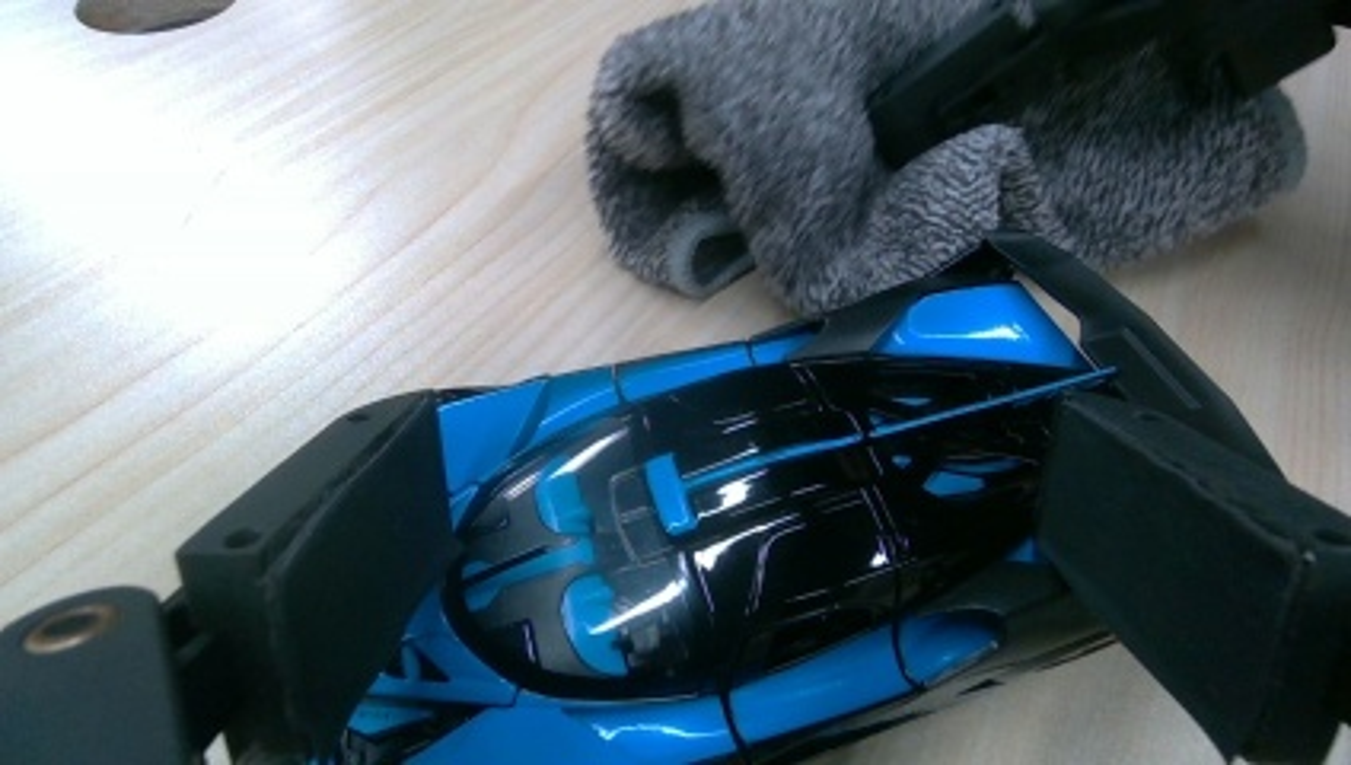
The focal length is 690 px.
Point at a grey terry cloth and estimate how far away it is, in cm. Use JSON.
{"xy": [744, 183], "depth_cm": 13.9}
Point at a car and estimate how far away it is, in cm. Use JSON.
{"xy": [753, 578], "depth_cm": 8.8}
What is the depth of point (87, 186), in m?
0.17
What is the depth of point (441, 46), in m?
0.22
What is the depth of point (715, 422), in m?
0.10
